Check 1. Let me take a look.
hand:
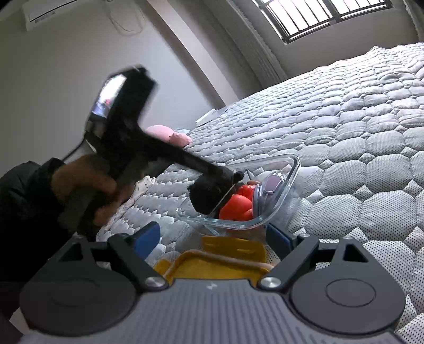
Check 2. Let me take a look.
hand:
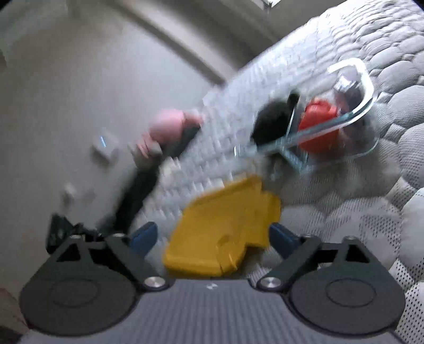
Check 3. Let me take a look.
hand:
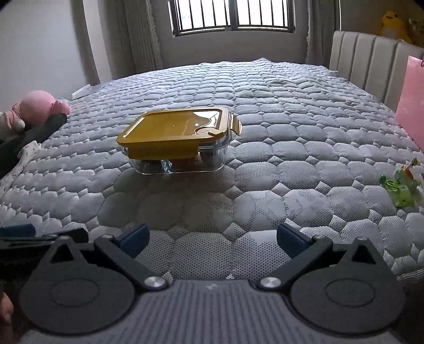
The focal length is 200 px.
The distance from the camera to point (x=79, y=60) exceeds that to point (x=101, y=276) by 44.8 inches.
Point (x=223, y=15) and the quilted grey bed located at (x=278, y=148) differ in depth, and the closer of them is the quilted grey bed located at (x=278, y=148).
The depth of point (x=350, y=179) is 11.0 inches.
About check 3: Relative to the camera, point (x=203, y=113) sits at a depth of 14.5 inches.
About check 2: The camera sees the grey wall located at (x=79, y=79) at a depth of 43.7 inches.
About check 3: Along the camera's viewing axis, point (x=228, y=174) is 12.8 inches out.
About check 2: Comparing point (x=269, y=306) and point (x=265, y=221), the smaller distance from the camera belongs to point (x=269, y=306).
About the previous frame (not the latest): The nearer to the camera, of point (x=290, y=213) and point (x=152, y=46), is point (x=290, y=213).
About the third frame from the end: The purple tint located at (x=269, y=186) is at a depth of 8.8 inches.
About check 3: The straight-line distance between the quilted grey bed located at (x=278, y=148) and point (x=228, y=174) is 4.7 inches.
